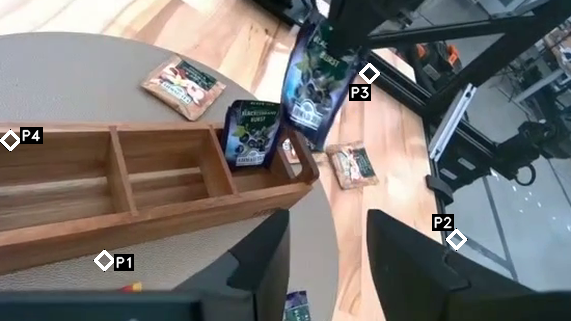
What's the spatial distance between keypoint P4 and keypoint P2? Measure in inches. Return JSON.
{"result_in": 87}
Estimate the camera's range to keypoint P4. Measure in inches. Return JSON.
{"result_in": 8}
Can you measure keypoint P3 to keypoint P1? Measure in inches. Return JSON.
{"result_in": 21}
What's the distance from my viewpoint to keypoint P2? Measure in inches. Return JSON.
{"result_in": 78}
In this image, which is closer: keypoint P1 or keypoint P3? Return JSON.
{"result": "keypoint P1"}
